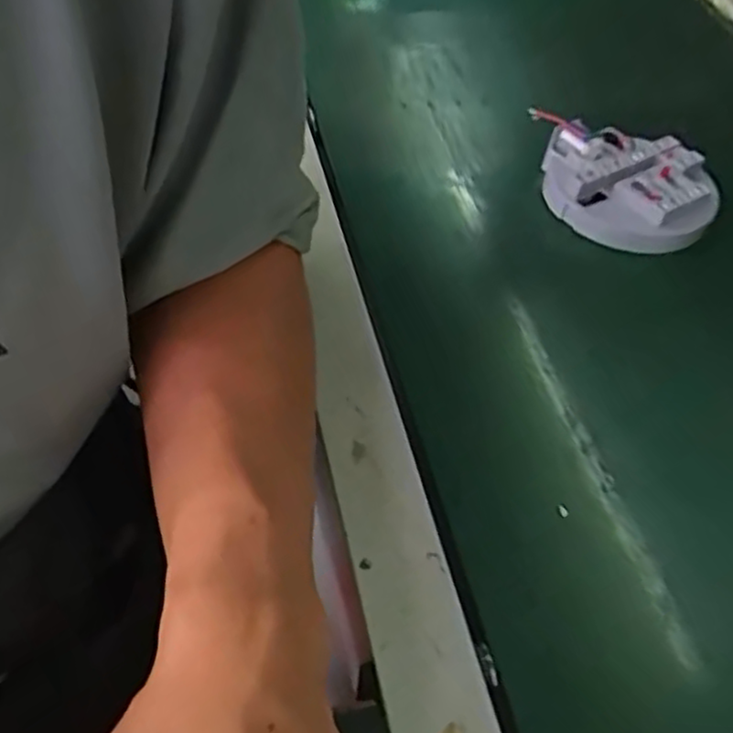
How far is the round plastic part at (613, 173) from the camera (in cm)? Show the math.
Opposite edges: (541, 168), (721, 203)
Physical span ≈ 11.3 cm
Span in pixels = √((721 - 541)² + (203 - 168)²) = 183 px
Focal length ≈ 720 px
Depth = focal length · physical span / span in pixels = 720 · 11.3 / 183 = 44.5 cm
